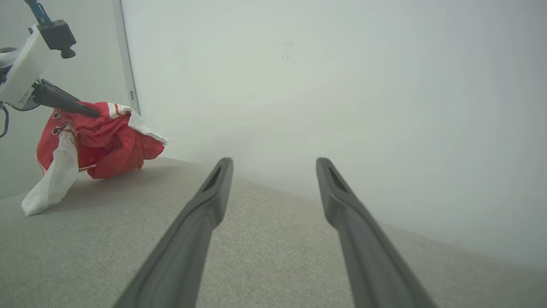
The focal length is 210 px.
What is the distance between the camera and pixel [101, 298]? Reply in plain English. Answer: Roughly 186 mm.
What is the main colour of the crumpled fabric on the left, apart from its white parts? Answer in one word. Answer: Red
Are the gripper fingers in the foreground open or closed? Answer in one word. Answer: Open
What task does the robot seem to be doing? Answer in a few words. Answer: Handling or folding a garment
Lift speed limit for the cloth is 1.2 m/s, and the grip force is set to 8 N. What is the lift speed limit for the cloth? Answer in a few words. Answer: 1.2 m/s
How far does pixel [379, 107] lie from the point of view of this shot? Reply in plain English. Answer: About 407 mm.
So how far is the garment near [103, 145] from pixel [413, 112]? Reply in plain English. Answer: Around 565 mm, point to point.
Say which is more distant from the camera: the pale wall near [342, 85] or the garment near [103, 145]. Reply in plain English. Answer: My answer is the pale wall.
